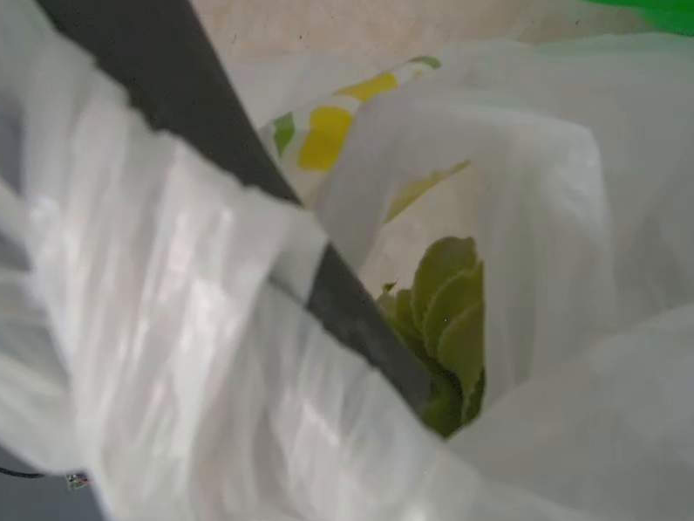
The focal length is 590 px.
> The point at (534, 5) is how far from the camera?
0.34 m
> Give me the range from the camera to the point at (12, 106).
0.05 m
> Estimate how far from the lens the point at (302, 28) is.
0.46 m
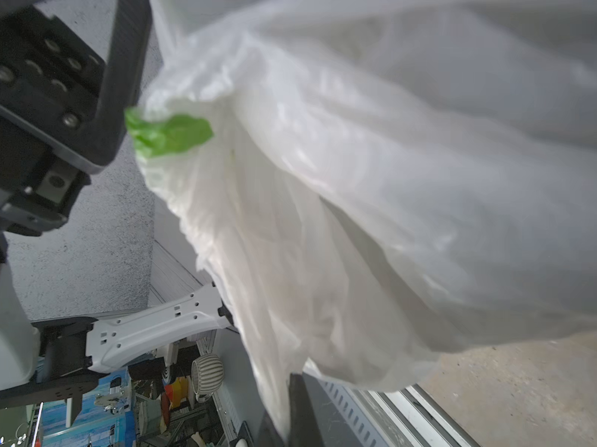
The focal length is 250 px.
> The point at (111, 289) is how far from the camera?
0.57 m
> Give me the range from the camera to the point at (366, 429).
0.34 m
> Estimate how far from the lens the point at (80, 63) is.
0.10 m
